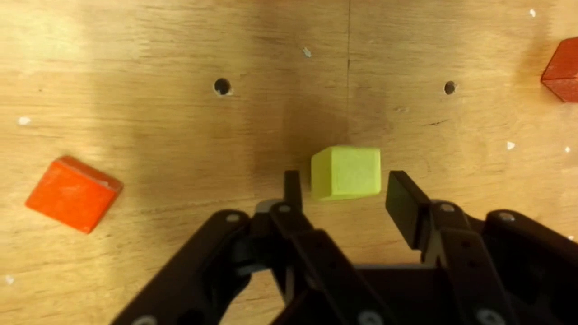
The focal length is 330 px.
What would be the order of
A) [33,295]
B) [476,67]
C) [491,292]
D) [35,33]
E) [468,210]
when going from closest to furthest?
[491,292] < [35,33] < [33,295] < [476,67] < [468,210]

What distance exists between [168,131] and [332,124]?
101 mm

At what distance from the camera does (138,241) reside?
7.71 inches

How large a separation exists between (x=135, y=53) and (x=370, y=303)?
0.170 meters

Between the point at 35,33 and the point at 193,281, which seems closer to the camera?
the point at 193,281

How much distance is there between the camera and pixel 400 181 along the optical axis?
0.505 ft

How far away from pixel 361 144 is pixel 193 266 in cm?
15.8

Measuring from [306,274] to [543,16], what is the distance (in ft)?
0.924

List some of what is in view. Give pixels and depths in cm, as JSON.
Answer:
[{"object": "yellow-green cube", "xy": [347, 173], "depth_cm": 18.8}]

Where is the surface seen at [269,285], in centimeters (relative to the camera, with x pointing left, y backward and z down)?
(1.4, -22.5, 8.2)

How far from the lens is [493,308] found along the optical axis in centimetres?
7.2

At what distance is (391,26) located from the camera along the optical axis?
0.216m

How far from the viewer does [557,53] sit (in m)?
0.255

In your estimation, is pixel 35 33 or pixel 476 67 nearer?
pixel 35 33

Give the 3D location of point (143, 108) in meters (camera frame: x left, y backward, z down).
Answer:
(0.081, -0.183, -0.031)

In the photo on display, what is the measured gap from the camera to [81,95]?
174 millimetres

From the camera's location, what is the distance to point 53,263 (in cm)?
18.5

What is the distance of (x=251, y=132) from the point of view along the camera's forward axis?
20.3 centimetres
